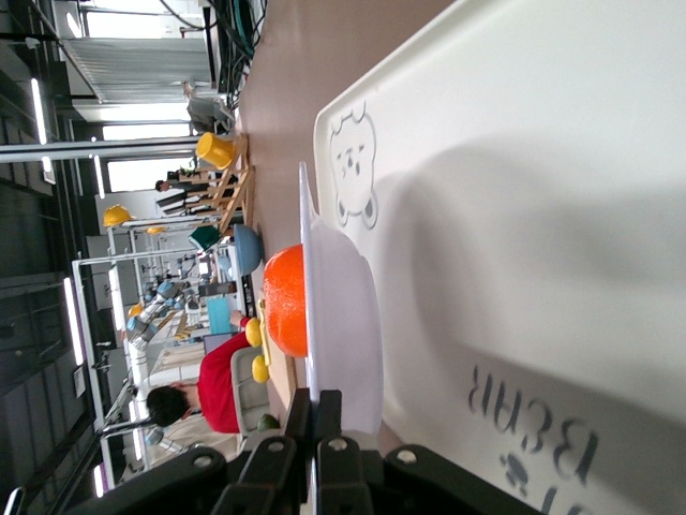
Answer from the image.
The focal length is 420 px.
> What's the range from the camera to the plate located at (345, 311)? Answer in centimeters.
It's 18.3 cm away.
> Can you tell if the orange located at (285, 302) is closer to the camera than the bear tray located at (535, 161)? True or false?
false
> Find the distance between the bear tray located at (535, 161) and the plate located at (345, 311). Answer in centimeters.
10.1 cm or so.
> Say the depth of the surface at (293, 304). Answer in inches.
Looks like 8.8 in.
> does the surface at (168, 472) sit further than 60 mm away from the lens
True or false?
true
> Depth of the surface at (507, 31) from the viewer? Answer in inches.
It's about 6.9 in away.
